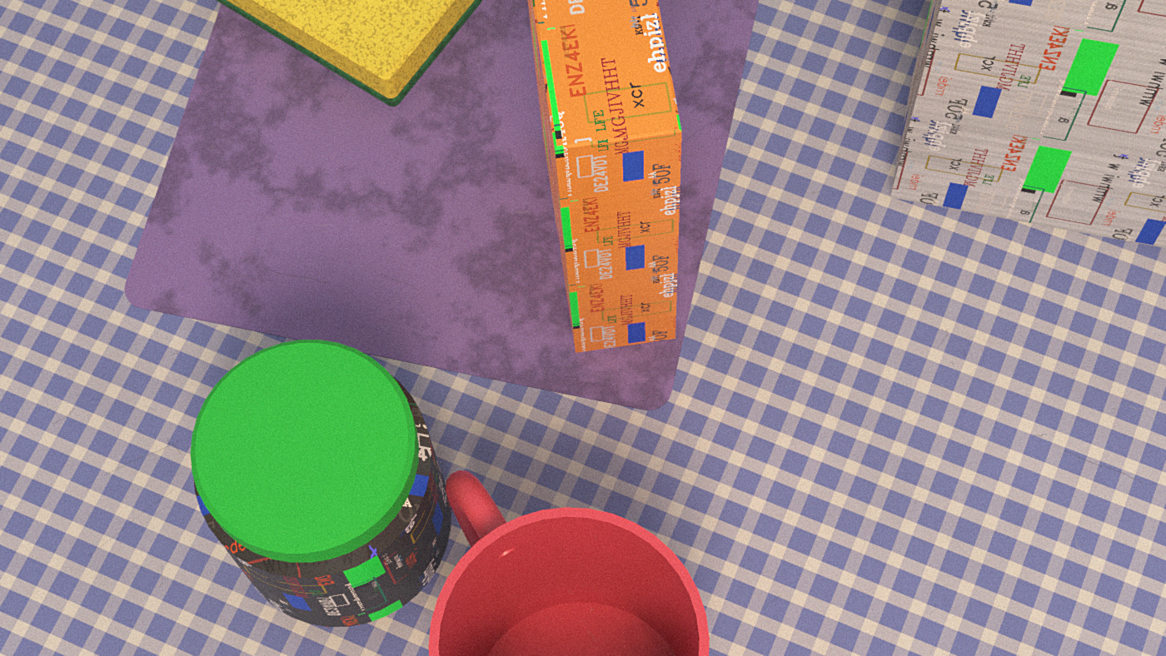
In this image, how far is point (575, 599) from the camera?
68.5 centimetres

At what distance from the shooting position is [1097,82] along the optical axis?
0.640 meters

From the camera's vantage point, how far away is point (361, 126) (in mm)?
769

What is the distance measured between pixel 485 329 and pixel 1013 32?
23.1cm

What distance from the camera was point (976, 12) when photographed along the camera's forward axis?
0.617 m

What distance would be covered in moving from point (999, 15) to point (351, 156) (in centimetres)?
27.3

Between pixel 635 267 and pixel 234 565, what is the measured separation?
187 millimetres

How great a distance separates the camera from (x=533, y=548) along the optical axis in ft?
2.014

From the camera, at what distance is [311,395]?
0.624m

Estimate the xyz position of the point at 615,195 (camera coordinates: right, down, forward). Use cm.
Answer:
(1.0, -4.2, 60.7)

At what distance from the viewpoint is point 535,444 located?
0.717 meters

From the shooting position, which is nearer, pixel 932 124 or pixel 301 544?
pixel 301 544

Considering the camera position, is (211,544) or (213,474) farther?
(211,544)

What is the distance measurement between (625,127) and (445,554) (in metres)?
0.202

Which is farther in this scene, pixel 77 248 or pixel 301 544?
pixel 77 248

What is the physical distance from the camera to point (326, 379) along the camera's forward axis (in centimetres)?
62.6

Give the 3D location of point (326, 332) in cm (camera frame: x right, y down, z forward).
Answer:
(-9.9, 0.2, 73.6)
